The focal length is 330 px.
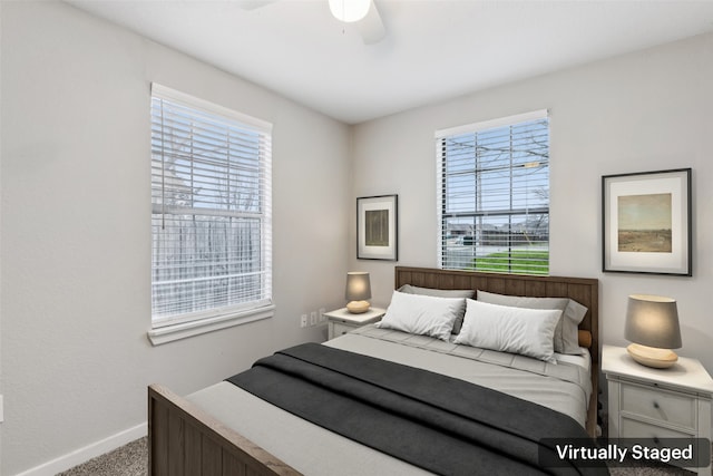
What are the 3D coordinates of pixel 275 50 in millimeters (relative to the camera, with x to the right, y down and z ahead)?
(-566, -1312, 2338)

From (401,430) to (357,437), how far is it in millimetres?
184

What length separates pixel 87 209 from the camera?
196 centimetres

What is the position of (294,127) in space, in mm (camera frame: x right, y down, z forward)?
(-602, -1074, 3248)

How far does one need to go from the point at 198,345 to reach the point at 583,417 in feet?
8.03

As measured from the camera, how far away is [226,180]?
269 cm

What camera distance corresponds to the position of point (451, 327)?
2.51 m

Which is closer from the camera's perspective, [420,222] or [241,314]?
[241,314]

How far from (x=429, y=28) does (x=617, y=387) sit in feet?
8.10

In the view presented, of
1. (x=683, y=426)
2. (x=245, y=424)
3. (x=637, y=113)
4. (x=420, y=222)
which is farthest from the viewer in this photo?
(x=420, y=222)

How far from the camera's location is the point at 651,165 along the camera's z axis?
228 cm

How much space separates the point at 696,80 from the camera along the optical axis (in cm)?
215

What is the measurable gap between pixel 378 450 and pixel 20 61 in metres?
2.55

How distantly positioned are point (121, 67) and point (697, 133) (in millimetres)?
3696

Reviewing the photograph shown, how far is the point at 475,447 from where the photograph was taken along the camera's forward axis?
4.12ft

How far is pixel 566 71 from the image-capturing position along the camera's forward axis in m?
2.58

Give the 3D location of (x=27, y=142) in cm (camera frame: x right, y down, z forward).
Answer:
(-173, -50, 175)

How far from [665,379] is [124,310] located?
3.21 m

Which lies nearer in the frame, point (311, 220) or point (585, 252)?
point (585, 252)

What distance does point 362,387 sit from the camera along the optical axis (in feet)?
5.33

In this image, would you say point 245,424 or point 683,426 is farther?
point 683,426

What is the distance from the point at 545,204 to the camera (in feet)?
8.91

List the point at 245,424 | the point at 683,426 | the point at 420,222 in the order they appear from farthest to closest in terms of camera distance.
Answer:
1. the point at 420,222
2. the point at 683,426
3. the point at 245,424
